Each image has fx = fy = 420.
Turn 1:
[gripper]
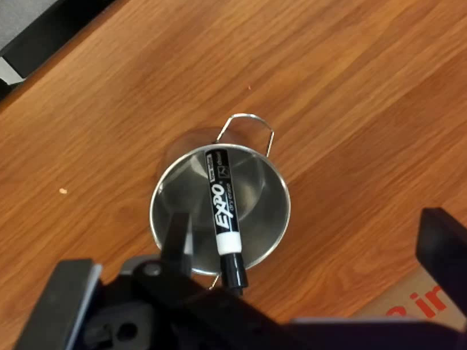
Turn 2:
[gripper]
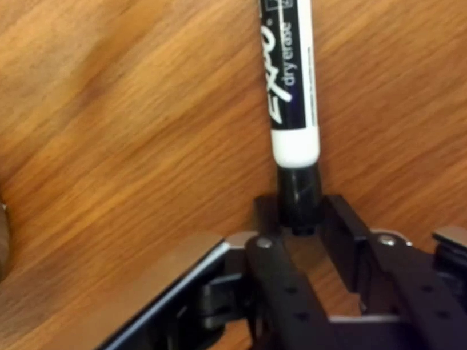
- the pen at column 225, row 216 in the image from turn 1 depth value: 28.9 cm
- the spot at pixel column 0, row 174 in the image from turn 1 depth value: 32.1 cm
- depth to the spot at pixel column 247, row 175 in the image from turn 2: 17.3 cm
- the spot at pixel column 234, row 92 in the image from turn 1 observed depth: 32.6 cm
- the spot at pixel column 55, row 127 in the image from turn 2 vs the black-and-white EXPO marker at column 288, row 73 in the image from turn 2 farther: The spot at pixel column 55, row 127 in the image from turn 2
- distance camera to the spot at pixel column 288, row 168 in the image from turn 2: 15.8 cm
